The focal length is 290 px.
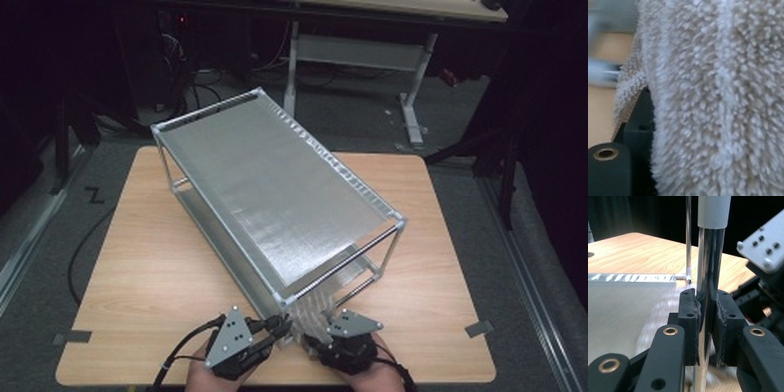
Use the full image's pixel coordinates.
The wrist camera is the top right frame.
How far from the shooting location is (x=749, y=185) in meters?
0.06

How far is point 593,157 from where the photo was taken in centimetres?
6.9

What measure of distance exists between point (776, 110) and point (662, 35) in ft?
0.10

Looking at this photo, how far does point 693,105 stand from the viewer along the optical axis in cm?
6.6

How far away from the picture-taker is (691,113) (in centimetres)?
6.6

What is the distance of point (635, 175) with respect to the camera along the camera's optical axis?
0.243 ft

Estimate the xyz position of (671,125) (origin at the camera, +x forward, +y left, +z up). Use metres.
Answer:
(0.068, 0.003, -0.006)

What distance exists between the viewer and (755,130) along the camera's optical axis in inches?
2.49

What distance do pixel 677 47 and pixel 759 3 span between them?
2.1cm

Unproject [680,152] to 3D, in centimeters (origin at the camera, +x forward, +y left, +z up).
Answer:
(6.6, 0.1, -1.2)

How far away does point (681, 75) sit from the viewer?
2.63 inches

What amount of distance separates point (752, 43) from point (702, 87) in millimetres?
14

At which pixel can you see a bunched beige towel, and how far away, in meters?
[735,71], 0.063 meters

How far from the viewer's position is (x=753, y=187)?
63mm
